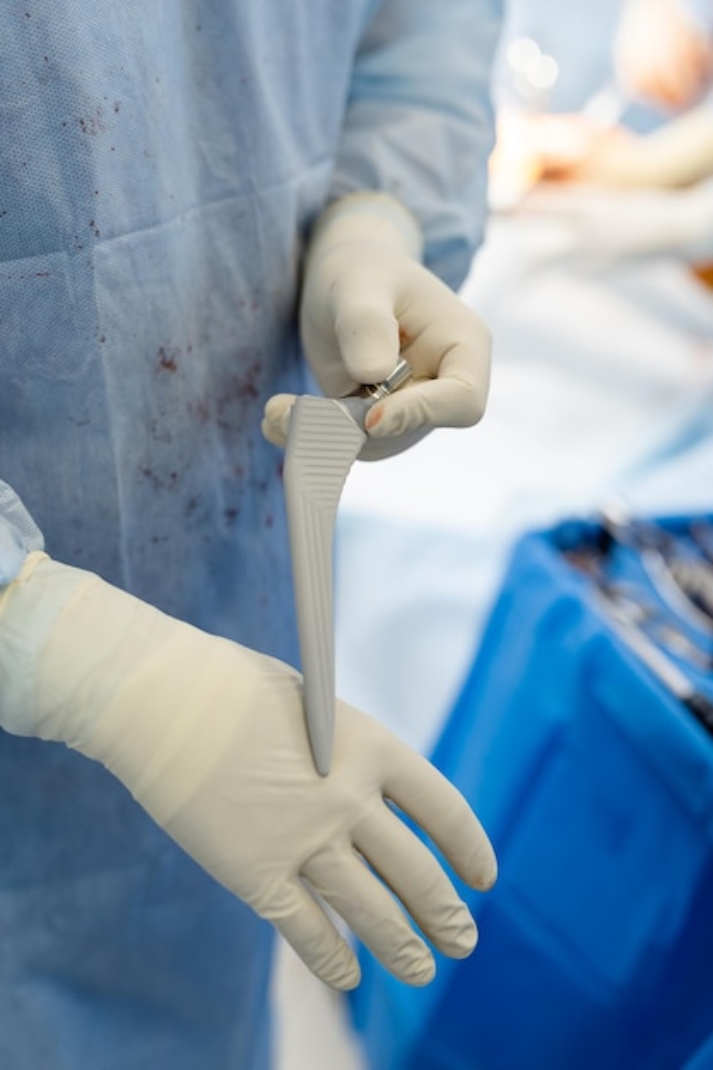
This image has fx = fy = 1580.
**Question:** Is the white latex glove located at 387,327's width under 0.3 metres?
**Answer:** Yes

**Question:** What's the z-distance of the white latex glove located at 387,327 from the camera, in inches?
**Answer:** 25.1

